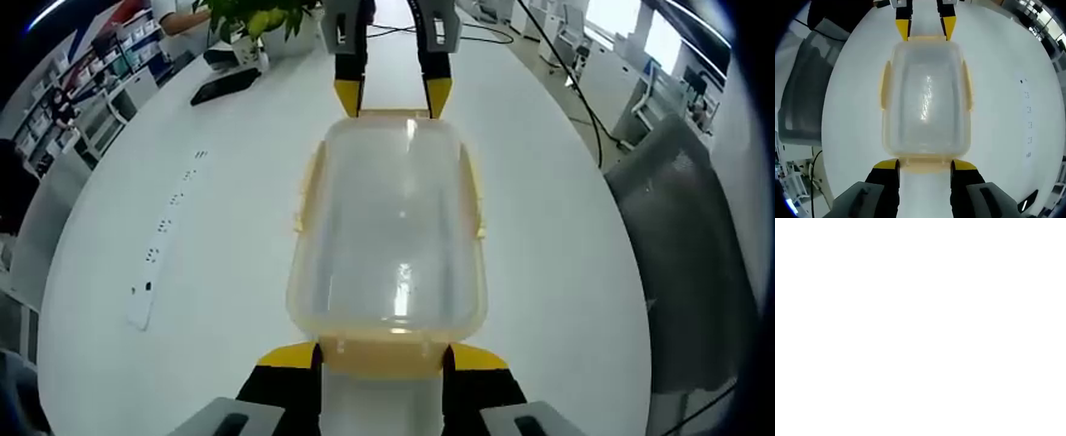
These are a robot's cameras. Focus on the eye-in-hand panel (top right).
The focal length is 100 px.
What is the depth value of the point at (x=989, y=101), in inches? 7.2 in
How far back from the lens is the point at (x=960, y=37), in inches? 8.7 in
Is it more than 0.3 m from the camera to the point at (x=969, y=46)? No
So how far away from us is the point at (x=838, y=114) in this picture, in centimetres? 20.3 cm
